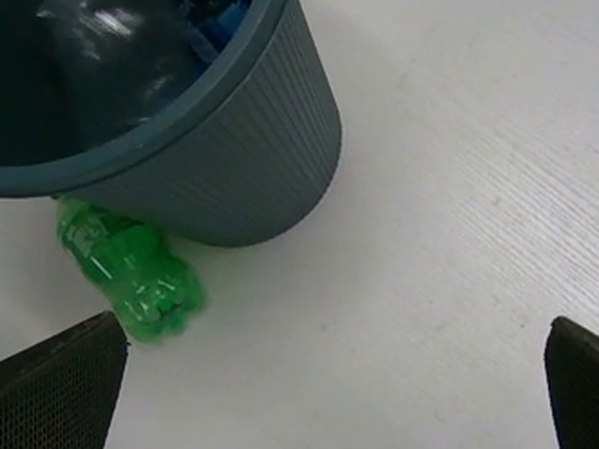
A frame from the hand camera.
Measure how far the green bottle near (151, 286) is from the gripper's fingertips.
367 millimetres
